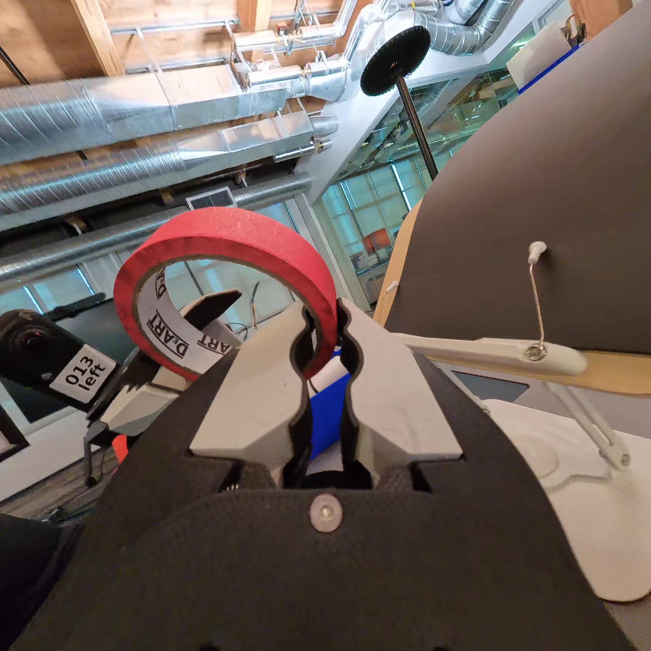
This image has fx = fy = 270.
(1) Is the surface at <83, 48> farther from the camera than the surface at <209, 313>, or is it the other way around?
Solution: The surface at <83, 48>, I'd say.
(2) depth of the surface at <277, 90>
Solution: About 2.68 meters.
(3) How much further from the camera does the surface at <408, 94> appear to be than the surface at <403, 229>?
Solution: About 1.13 meters further away.
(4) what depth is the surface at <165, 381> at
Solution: The surface at <165, 381> sits about 0.16 meters away.
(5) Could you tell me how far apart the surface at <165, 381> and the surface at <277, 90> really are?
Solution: It comes to 3.46 meters.
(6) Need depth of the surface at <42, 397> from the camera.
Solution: It's roughly 3.08 meters from the lens.
